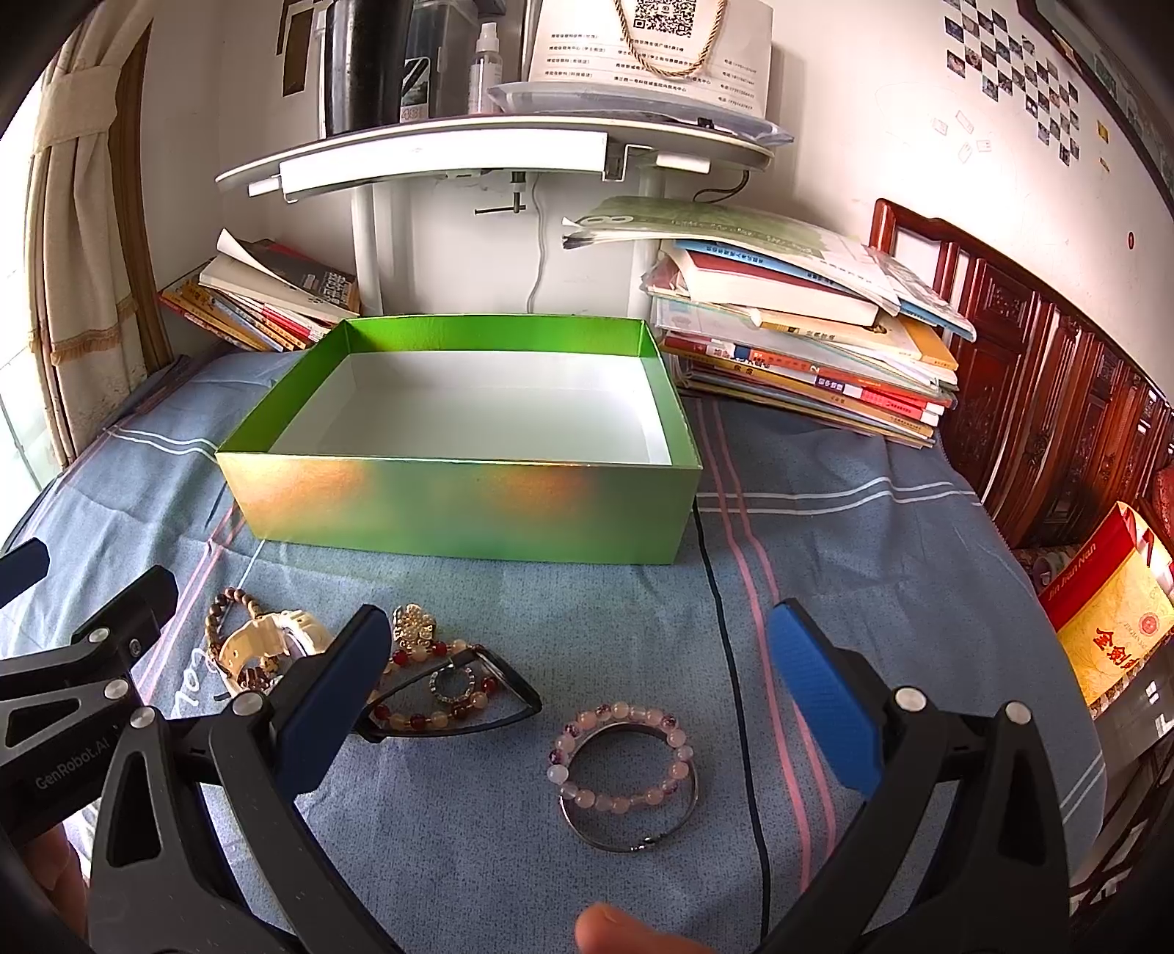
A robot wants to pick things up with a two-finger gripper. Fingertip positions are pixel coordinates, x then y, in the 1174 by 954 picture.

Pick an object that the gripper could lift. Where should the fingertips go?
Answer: [[627, 423], [703, 434]]

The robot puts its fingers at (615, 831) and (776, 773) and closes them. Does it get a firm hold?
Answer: No

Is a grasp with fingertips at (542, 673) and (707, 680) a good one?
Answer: No

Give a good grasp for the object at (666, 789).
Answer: [[527, 804], [693, 718]]

